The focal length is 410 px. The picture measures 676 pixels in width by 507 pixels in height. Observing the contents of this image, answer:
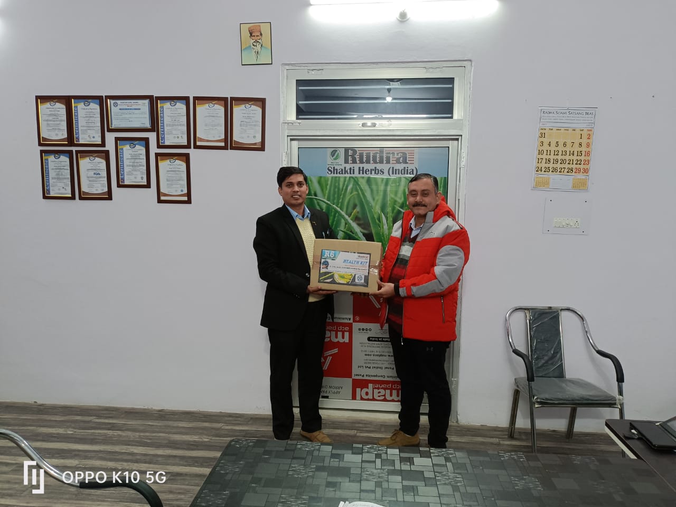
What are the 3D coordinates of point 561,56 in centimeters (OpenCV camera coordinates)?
(136, -120, 249)

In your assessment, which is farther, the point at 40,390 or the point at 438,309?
the point at 40,390

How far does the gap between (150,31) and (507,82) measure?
7.66 ft

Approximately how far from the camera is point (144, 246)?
114 inches

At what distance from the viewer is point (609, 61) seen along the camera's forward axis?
247cm

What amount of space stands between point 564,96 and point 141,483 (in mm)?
2876

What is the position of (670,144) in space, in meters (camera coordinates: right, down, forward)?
(2.03, -0.66, 2.49)

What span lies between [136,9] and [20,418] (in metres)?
2.89

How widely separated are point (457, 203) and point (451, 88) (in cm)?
73

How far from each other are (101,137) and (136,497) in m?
2.27

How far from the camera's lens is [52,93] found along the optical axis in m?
2.83

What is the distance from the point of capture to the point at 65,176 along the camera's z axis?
2885 mm

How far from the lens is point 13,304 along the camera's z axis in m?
3.04

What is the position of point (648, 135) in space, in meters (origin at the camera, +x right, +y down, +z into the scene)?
(1.90, -0.72, 2.50)

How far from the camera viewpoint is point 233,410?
2955 mm

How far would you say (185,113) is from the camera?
275 centimetres

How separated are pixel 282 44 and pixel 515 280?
215 centimetres

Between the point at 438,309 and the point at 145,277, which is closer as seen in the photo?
the point at 438,309

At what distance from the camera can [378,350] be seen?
2.88m

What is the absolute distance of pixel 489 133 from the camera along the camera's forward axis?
2584 mm

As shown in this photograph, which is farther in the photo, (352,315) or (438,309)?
(352,315)
